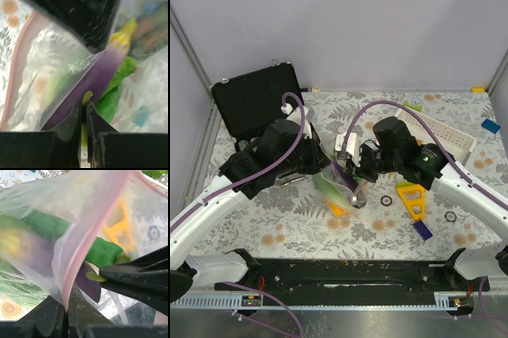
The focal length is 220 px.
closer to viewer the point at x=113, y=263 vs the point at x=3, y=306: The point at x=113, y=263
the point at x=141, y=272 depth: 6.7 inches
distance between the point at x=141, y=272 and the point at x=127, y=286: 0.6 inches
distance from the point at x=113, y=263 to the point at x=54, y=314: 5.1 inches
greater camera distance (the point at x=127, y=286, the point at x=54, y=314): The point at x=127, y=286
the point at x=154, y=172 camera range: 20.0 inches
